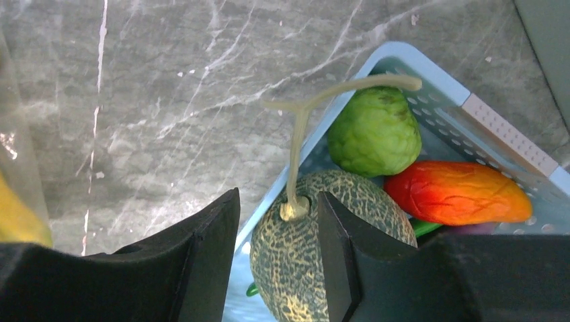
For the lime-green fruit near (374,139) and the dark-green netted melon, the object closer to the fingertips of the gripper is the dark-green netted melon.
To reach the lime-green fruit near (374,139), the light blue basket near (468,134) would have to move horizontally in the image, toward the left.
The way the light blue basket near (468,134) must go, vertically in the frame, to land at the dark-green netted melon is down.
